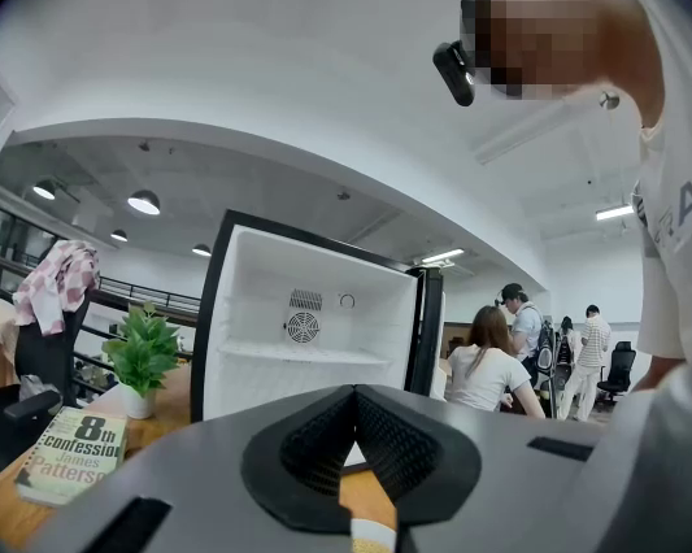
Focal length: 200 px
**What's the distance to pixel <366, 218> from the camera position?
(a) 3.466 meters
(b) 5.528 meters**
a

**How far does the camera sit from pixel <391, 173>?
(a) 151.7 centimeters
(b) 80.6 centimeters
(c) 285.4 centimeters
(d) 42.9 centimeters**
a

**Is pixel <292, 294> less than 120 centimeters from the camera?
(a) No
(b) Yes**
b

